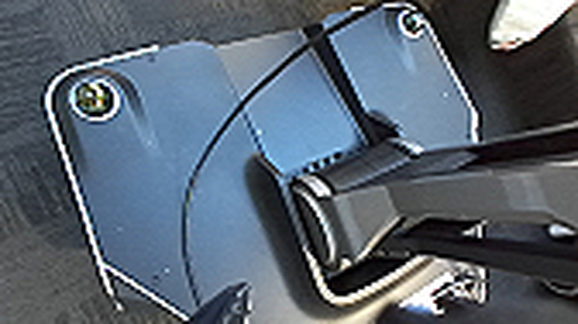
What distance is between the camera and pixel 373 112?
51.9 centimetres

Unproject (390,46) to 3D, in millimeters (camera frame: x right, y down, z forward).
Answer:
(192, -226, 560)

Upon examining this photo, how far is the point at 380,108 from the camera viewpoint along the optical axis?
0.527 metres

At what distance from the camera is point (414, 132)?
0.543 meters

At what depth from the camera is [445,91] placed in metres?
0.589

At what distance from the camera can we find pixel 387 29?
56.3 cm

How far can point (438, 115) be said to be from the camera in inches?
22.36

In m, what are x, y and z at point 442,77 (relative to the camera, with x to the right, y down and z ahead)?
(0.301, -0.178, 0.589)

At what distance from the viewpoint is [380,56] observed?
54.9cm

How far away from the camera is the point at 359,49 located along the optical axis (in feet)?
1.759

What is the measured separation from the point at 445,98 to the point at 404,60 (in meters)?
0.111

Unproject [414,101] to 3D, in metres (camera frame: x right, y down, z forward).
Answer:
(0.234, -0.124, 0.556)

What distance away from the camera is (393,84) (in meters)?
0.548
